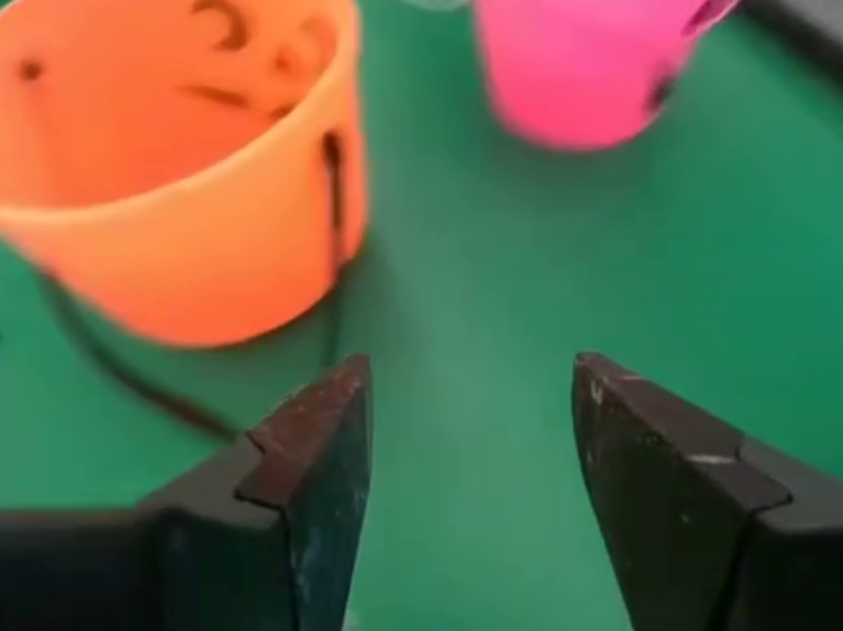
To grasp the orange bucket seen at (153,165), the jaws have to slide left.
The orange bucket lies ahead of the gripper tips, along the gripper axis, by 27.6 centimeters.
